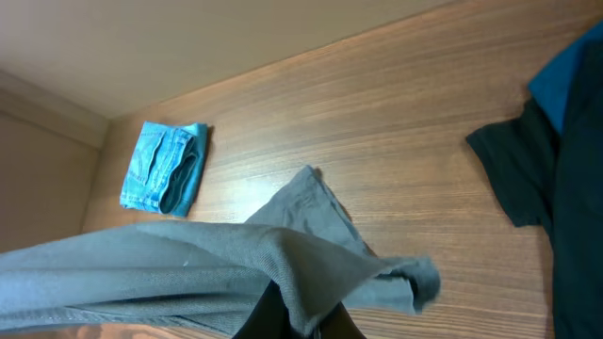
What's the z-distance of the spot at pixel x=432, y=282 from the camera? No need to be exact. Approx. 17 inches
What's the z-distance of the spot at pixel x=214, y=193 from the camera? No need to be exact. Approx. 27 inches
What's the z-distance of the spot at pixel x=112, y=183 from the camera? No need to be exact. Approx. 35 inches
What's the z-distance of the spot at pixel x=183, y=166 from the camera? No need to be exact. Approx. 28 inches
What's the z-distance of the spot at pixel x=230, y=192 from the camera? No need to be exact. Approx. 26 inches
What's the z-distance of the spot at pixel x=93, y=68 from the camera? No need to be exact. Approx. 30 inches
